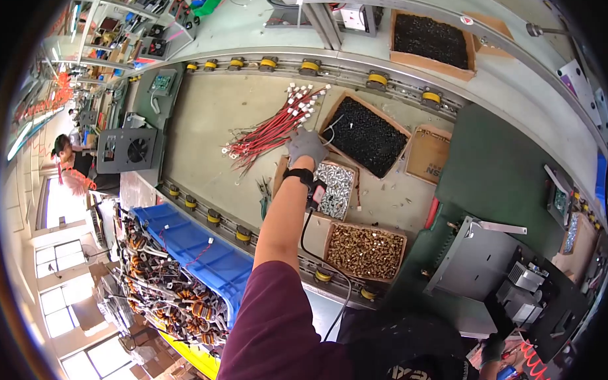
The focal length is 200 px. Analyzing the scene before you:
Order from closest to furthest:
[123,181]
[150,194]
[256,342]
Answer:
[256,342] → [150,194] → [123,181]

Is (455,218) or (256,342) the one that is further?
(455,218)

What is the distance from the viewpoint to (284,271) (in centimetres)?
26.3

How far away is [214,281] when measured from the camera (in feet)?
1.455

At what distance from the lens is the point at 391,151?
1.572 feet

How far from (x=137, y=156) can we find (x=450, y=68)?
46.22 inches

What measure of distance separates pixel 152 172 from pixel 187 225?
392mm

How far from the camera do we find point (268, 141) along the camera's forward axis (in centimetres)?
61.5

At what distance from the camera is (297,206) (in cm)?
37.8

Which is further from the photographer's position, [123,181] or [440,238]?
[123,181]

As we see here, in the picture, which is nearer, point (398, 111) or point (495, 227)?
point (495, 227)

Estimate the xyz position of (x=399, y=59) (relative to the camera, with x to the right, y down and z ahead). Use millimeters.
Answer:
(216, -304, 358)

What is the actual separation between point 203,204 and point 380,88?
75.1 centimetres

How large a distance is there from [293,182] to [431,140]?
0.379m

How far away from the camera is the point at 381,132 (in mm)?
482

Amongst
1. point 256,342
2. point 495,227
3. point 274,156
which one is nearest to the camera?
point 256,342

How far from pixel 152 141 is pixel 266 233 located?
83.7 centimetres

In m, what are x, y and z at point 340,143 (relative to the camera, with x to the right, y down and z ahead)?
(0.097, -0.125, 0.524)

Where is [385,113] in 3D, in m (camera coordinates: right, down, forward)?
(0.215, -0.204, 0.478)

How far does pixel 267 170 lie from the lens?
2.082 ft

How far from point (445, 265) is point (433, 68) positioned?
0.447 metres

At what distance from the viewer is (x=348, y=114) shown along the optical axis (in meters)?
0.504

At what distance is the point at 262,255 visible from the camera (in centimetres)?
29.4
